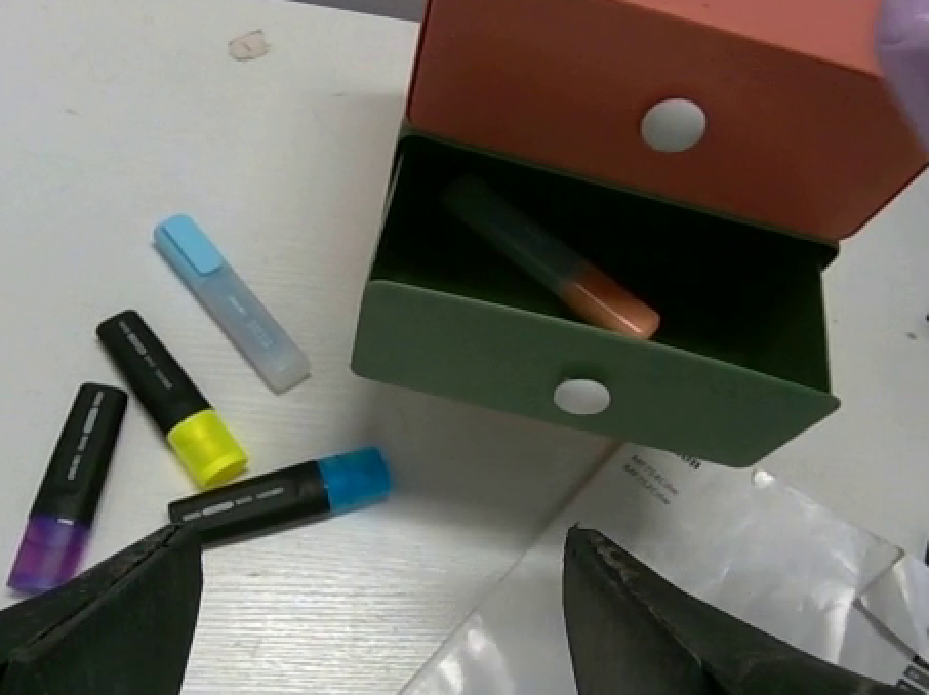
Interpolating halfway from the yellow-capped highlighter at x=160, y=384 toward the orange highlighter at x=526, y=242, is the new point to the left or right of where you started? Answer: right
A guess about which side of the yellow-capped highlighter at x=160, y=384 the blue-tipped highlighter at x=314, y=488 is on turned out incorrect. Which side was guessed, right or left? Answer: left
After rotating the image 180 degrees, does the blue-tipped highlighter at x=314, y=488 appear to the left of the orange highlighter at x=526, y=242? Answer: no
From the wrist camera's view, which side of the blue highlighter at x=261, y=339 faces away from the gripper: right or left? Answer: left
